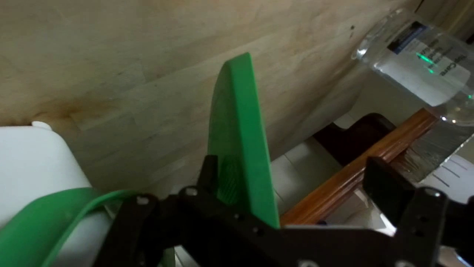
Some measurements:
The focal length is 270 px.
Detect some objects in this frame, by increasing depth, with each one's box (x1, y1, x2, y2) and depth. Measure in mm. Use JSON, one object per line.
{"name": "clear plastic bottle", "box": [353, 9, 474, 126], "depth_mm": 383}
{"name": "dark brown object", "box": [280, 109, 437, 225], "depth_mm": 412}
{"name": "dark brown object", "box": [313, 113, 396, 166], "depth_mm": 621}

